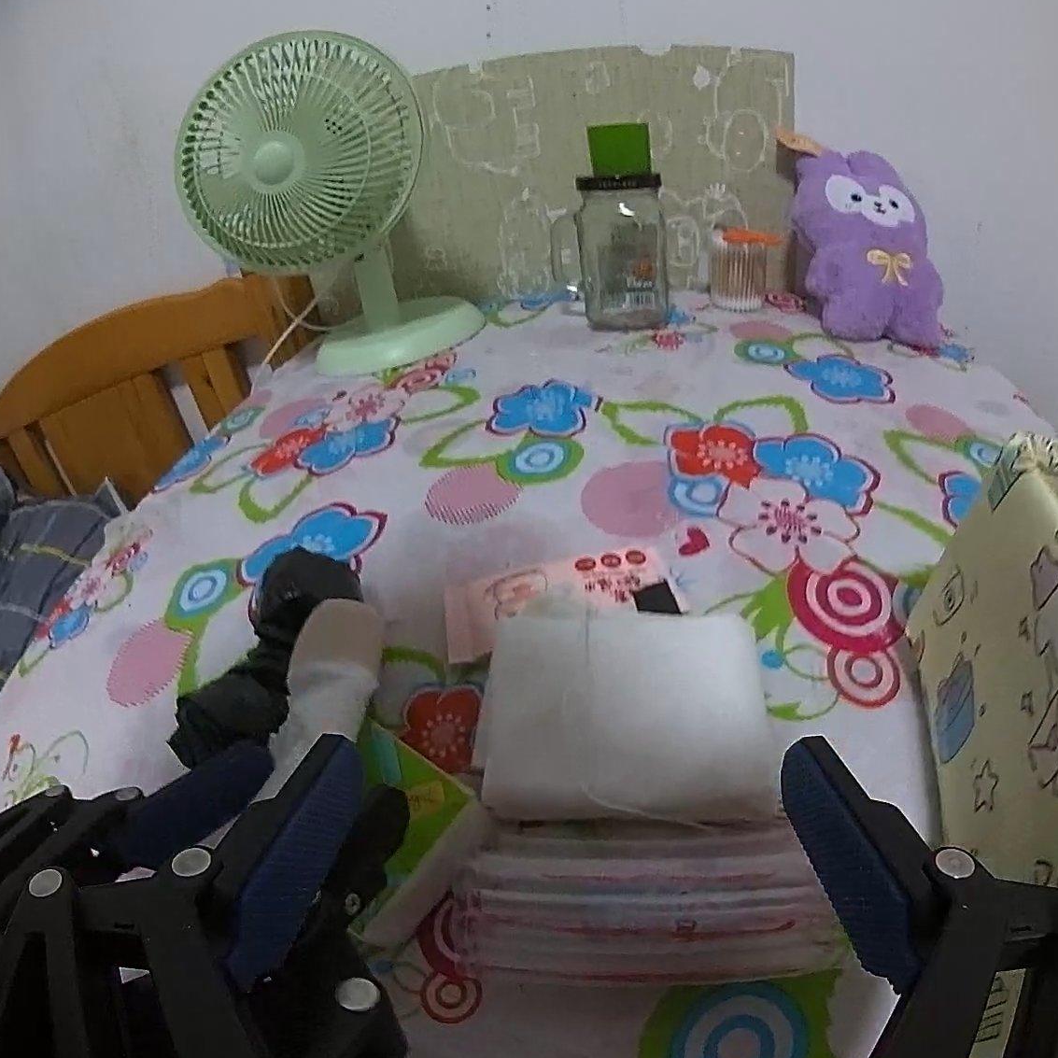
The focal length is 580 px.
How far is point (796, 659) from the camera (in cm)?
19.9
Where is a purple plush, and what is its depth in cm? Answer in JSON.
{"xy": [875, 246], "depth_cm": 38.0}
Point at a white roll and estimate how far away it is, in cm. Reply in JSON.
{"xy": [629, 716], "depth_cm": 16.5}
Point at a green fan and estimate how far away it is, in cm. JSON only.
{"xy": [306, 178], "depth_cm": 30.7}
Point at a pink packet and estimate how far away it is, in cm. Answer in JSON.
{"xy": [566, 589], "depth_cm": 22.5}
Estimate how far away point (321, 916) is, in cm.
8.3
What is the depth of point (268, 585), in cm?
20.1
